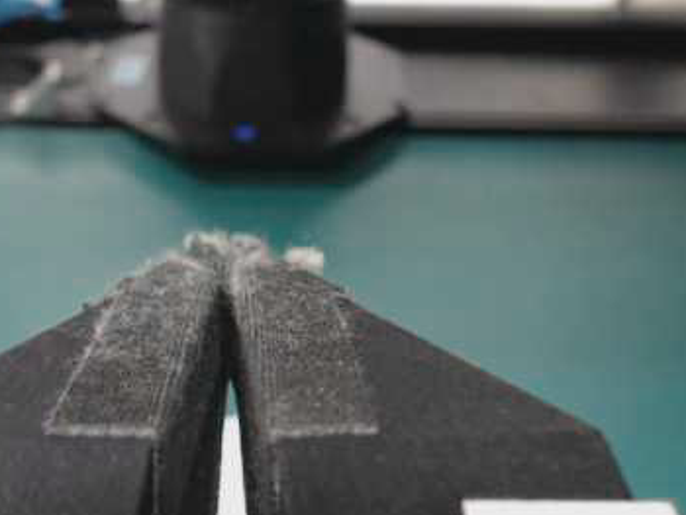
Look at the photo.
what depth is the surface at (200, 18) at
Answer in inches.
28.3 inches
Camera distance of the surface at (49, 167)? Answer in inches.
29.4 inches
Looking at this photo, is the surface at (316, 73) or the surface at (596, 374) farther from where the picture was taken?
the surface at (316, 73)
Distance of the surface at (316, 73) relative to the surface at (596, 374)? Answer in inches.
9.8 inches
How far is the surface at (508, 69) from me, looking through this camera? Answer in inches.
35.1 inches
